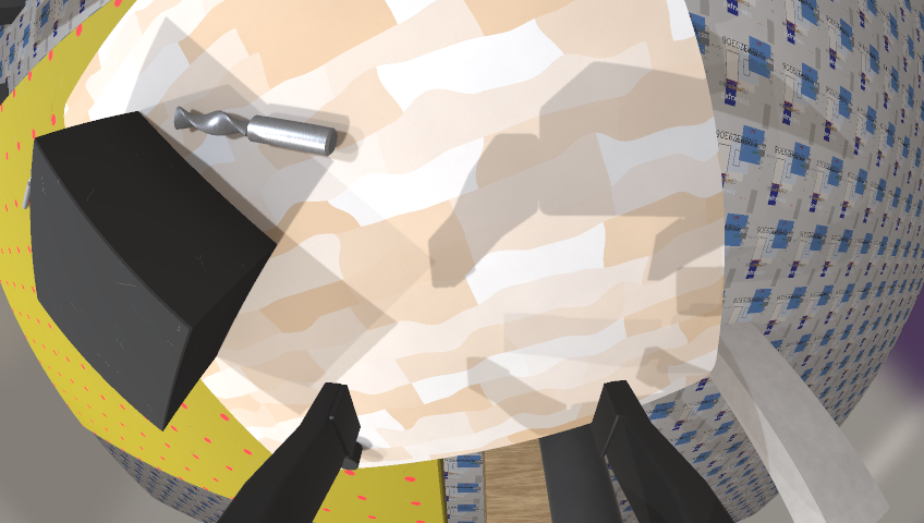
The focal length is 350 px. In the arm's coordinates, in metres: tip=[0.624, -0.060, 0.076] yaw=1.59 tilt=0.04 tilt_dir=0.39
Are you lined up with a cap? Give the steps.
Cap: at (353, 461)
Spot straight below the gripper: (473, 314)
Offset right in the picture: about -0.082 m
Offset up in the picture: about -0.115 m
Picture right, in the arm's axes = (cos(yaw), sin(yaw)) = (cos(1.59), sin(1.59)) = (-0.019, 1.000)
Picture up, in the arm's axes = (-sin(yaw), cos(yaw)) = (-1.000, -0.019)
Move = offset right * picture right + offset up * picture up = -0.082 * (-0.019, 1.000) + (-0.115) * (-1.000, -0.019) = (0.117, -0.080) m
Target = tip + move = (0.624, -0.060) + (0.117, -0.080) = (0.741, -0.140) m
Length of the move = sqrt(0.117^2 + (-0.080)^2) = 0.142 m
Lined up (within 0.02 m)? 0.142 >= 0.02, so no
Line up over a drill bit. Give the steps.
Drill bit: at (263, 130)
Spot straight below the gripper: (473, 314)
Offset right in the picture: about -0.083 m
Offset up in the picture: about 0.094 m
Picture right, in the arm's axes = (cos(yaw), sin(yaw)) = (cos(1.59), sin(1.59)) = (-0.019, 1.000)
Picture up, in the arm's axes = (-sin(yaw), cos(yaw)) = (-1.000, -0.019)
Move = offset right * picture right + offset up * picture up = -0.083 * (-0.019, 1.000) + 0.094 * (-1.000, -0.019) = (-0.092, -0.085) m
Target = tip + move = (0.624, -0.060) + (-0.092, -0.085) = (0.532, -0.145) m
Length of the move = sqrt((-0.092)^2 + (-0.085)^2) = 0.125 m
Lined up before the move (within 0.02 m)? 0.125 >= 0.02, so no
